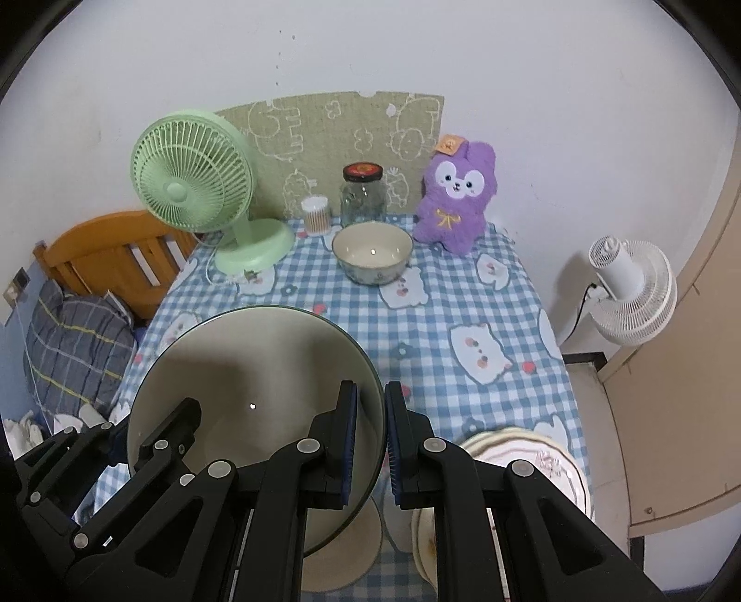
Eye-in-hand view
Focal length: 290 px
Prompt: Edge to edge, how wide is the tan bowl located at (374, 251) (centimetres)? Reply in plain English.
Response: roughly 12.1 cm

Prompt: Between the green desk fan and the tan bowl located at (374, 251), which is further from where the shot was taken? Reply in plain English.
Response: Looks like the tan bowl.

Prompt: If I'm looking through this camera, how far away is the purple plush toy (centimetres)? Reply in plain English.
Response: I'd estimate 44.7 cm.

